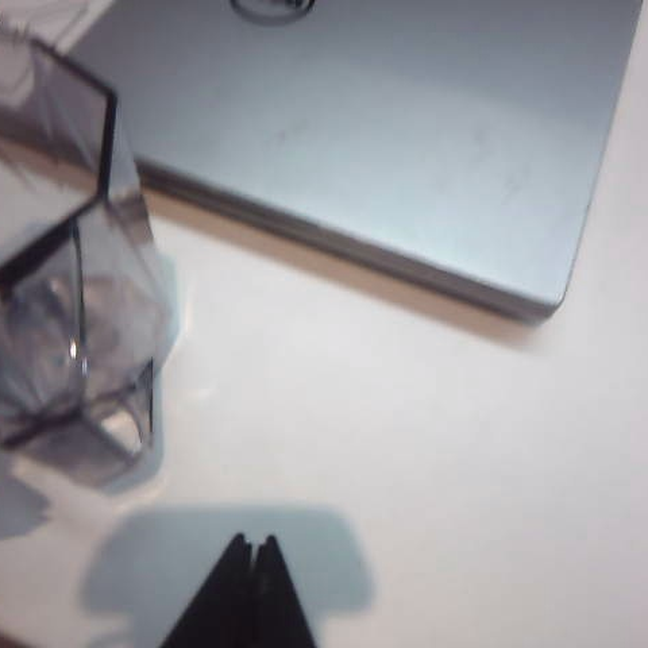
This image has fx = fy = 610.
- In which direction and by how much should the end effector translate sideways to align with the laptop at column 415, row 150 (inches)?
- 2in to the right.
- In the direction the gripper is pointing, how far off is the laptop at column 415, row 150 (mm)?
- 184mm.
